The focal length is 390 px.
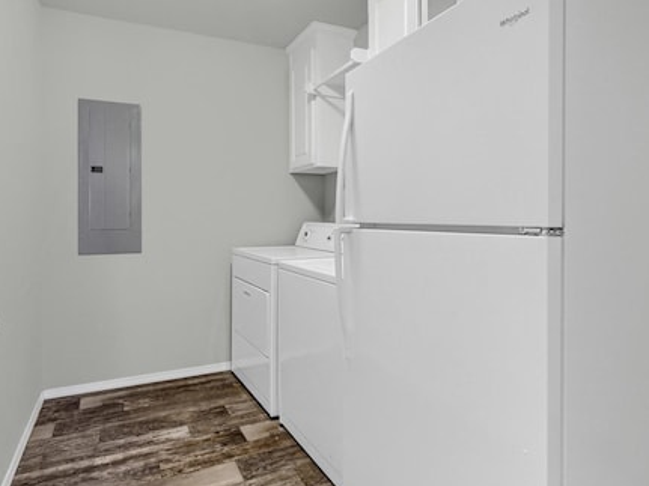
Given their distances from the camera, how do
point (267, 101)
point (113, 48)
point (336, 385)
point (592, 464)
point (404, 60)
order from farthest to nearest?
point (267, 101) → point (113, 48) → point (336, 385) → point (404, 60) → point (592, 464)

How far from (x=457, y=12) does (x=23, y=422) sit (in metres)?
2.50

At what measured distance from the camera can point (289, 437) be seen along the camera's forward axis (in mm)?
2099

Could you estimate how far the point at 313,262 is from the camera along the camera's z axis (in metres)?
2.13

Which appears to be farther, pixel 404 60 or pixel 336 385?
pixel 336 385

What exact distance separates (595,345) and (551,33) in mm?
613

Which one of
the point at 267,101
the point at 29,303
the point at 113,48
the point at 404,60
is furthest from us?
the point at 267,101

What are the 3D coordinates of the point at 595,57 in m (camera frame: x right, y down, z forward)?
(0.53, -0.37, 0.83)

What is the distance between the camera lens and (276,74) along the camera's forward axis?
2.97m

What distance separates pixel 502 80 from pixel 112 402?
2.61 metres

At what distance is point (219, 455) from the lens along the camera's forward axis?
190 cm

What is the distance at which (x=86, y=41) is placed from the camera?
2328 millimetres

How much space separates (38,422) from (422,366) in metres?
2.22

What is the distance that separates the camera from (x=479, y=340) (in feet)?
3.07

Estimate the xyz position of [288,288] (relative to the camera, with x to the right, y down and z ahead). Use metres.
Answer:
(-0.20, 0.23, 2.06)

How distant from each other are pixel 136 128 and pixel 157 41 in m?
0.63

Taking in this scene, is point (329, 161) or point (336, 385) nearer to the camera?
point (336, 385)

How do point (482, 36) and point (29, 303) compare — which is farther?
point (29, 303)

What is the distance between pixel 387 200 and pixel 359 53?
114 centimetres

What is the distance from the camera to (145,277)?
2.60 metres

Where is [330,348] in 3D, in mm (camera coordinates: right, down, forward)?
(12, 435, 1685)

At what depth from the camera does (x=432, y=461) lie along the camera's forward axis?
109 centimetres

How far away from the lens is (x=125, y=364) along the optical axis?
8.42ft
